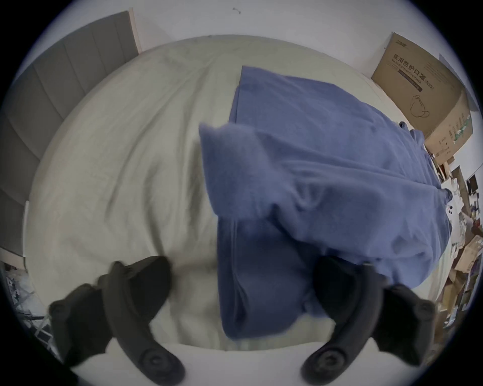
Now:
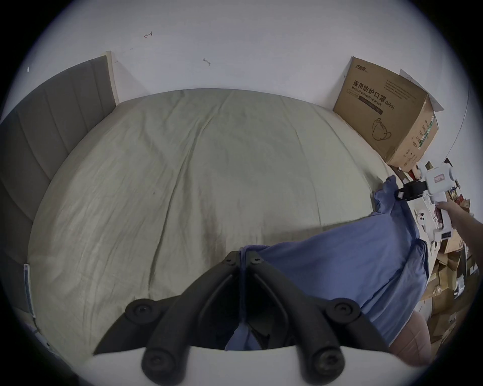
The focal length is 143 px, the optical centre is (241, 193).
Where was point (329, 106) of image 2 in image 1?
[367, 74]
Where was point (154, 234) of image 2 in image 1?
[150, 117]
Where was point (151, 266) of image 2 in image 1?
[131, 150]
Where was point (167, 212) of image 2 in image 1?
[173, 98]
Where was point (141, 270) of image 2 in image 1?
[117, 157]
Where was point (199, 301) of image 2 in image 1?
on the gripper
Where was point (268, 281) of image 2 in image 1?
on the gripper
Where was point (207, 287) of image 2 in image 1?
on the gripper
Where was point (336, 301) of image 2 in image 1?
on the gripper
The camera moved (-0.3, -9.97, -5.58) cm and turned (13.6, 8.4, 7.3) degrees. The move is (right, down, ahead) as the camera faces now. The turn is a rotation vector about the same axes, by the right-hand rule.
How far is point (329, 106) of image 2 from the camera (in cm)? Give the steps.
In image 1: (367, 74)
Lens distortion: too large to triangulate
Estimated depth ≈ 81.8 cm
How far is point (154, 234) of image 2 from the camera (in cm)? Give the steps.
In image 1: (150, 117)
Lens distortion: too large to triangulate
Estimated depth ≈ 17.8 cm
